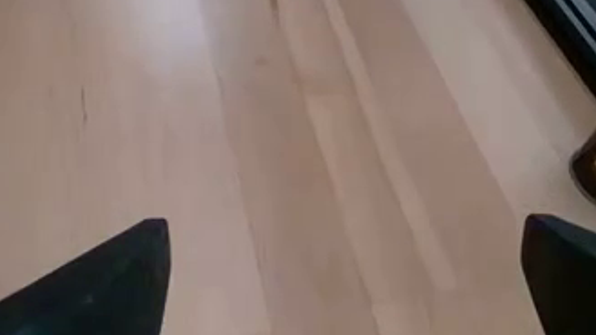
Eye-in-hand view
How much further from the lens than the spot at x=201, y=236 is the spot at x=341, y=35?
Approximately 4.0 in.

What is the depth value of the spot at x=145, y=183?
Approximately 11.5 in.

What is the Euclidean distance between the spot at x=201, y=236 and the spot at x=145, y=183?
Approximately 1.6 in.

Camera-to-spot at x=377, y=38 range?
Approximately 15.2 in.

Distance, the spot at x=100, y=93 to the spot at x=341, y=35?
Approximately 6.2 in.

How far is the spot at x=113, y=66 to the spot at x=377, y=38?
Approximately 6.7 in.

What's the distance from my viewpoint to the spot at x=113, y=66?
Approximately 13.2 in.

